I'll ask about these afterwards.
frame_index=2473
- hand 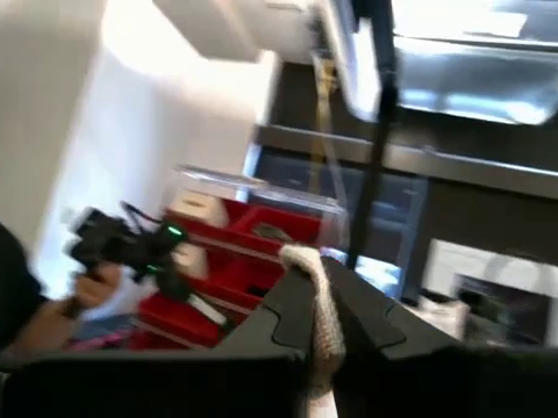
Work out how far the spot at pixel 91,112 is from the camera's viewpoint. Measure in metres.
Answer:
3.14 m.
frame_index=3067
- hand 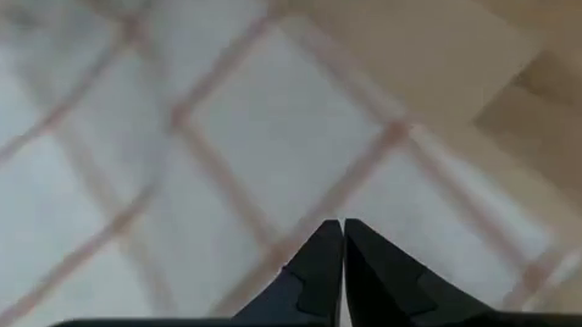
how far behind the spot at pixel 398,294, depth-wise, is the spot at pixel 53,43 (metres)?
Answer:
0.16 m.
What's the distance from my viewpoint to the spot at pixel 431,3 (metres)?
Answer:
0.17 m.
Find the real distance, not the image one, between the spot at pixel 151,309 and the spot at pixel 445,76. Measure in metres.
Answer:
0.16 m.
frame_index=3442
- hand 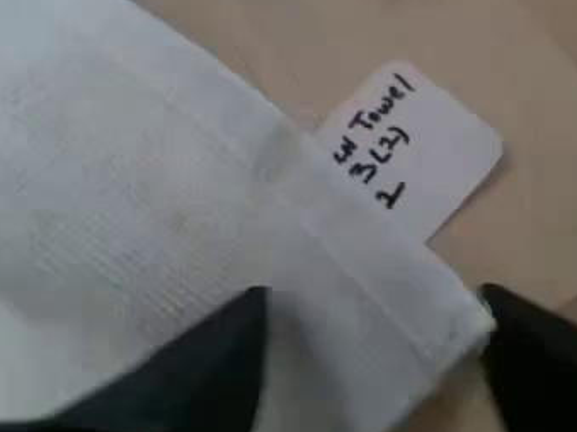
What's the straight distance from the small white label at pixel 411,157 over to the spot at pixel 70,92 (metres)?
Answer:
0.08 m.
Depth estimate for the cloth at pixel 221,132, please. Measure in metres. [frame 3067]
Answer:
0.18 m.
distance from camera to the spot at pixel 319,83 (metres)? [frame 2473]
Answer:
4.06 m.
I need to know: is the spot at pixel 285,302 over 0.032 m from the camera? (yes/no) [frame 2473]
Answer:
Yes.
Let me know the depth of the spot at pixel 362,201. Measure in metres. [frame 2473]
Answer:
0.79 m.
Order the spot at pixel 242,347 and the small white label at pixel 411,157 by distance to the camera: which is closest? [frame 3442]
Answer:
The spot at pixel 242,347.
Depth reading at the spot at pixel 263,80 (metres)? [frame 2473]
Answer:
4.19 m.
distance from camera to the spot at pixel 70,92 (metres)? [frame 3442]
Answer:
0.12 m.
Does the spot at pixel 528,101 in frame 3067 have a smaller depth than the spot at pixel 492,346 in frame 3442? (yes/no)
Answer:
No.
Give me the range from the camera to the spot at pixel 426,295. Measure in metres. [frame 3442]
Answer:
0.10 m.
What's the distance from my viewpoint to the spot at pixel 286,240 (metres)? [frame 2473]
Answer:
3.07 m.
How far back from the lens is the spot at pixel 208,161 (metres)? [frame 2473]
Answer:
4.21 m.
